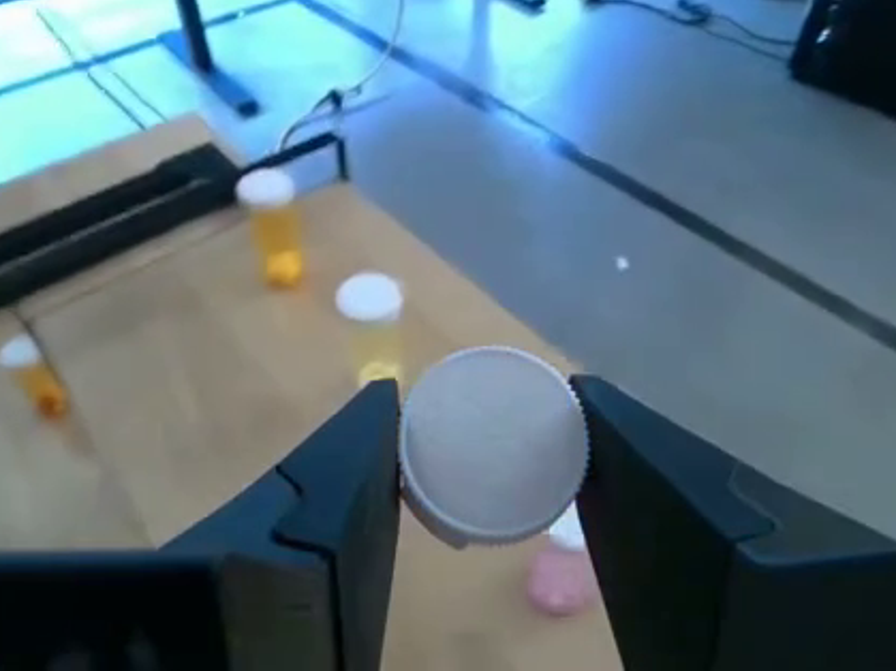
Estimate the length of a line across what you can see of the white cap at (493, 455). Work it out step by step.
True span ≈ 2.6 cm
Edges: (484, 346), (502, 544)
Apparent span = √((502 - 484)² + (544 - 346)²) = 199 px
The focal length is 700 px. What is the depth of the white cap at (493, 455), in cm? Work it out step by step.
Depth = focal length · true span / apparent span = 700 · 2.6 / 199 = 9.1 cm
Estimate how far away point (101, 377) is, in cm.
33.3
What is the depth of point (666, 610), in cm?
7.1
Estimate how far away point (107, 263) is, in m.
0.608
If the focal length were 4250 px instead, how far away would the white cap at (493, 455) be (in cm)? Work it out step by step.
Depth = focal length · true span / apparent span = 4250 · 2.6 / 199 = 55.5 cm
